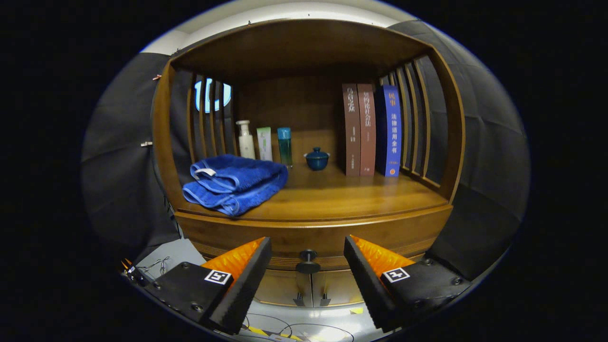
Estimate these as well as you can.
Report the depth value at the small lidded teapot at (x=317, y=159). ~40.8 centimetres
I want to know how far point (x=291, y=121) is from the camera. ~49.6 centimetres
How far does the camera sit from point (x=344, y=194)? ~27.7 centimetres
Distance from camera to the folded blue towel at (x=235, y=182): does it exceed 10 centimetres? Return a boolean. True
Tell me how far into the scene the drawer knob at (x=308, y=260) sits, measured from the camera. ~19.7 centimetres
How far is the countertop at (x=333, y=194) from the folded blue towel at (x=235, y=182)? ~17.2 centimetres
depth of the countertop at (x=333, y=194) ~28.2 centimetres
